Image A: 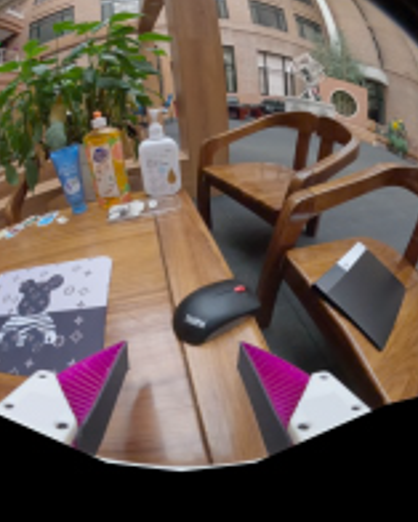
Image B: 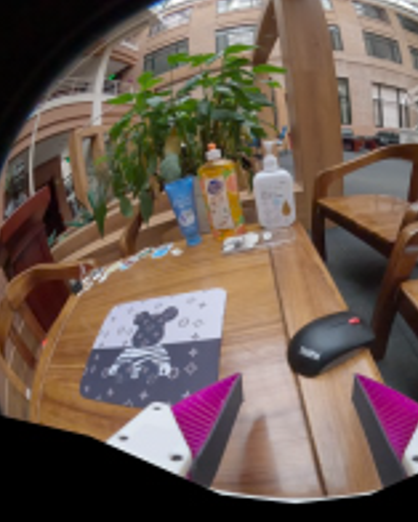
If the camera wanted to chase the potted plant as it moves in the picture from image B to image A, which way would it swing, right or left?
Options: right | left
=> left
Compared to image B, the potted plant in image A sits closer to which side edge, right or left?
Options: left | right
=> left
